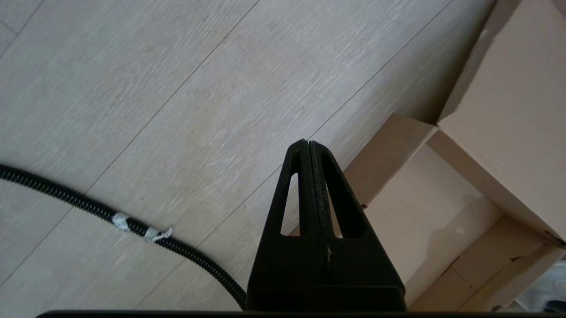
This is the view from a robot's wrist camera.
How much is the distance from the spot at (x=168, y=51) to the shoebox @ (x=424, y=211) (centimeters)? approximately 51.6 centimetres
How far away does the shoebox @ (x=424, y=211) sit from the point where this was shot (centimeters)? approximately 53.7 centimetres
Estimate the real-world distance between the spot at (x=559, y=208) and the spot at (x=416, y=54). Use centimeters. approximately 32.2 centimetres
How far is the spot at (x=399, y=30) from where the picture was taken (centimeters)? approximately 42.3 centimetres
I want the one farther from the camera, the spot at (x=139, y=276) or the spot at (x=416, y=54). the spot at (x=139, y=276)
